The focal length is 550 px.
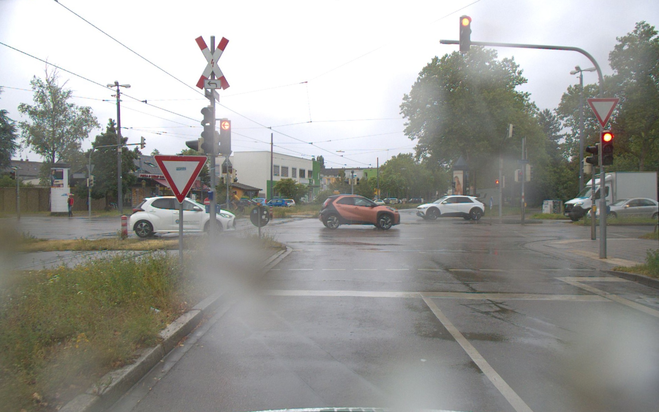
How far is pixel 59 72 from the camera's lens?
794 centimetres

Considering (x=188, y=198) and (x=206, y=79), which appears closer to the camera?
(x=188, y=198)

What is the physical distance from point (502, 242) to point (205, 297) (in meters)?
13.9

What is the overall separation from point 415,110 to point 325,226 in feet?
121

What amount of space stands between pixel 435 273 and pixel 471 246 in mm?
6273

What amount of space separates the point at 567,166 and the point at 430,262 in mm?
4744

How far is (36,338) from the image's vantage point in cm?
464

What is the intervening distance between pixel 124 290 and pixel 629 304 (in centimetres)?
722

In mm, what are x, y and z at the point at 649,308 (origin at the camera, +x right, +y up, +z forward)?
(4603, -1473, 8103)

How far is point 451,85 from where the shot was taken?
2212 inches

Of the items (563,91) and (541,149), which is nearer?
(563,91)

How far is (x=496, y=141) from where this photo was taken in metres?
57.3

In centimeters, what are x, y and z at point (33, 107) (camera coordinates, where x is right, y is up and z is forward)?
(-2800, 841, 5148)

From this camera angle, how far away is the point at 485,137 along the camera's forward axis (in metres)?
54.4

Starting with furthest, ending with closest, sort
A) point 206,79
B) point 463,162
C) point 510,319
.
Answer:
point 463,162 > point 206,79 > point 510,319

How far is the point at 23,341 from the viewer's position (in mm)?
4438

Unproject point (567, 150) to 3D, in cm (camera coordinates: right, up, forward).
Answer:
(616, 132, 1466)

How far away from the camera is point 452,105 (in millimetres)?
54040

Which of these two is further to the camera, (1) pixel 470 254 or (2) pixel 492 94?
(2) pixel 492 94

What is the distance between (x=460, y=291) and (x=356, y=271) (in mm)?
2840

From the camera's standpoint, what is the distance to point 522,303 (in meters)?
8.28

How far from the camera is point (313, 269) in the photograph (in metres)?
11.7

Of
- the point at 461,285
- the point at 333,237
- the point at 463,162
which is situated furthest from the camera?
the point at 463,162
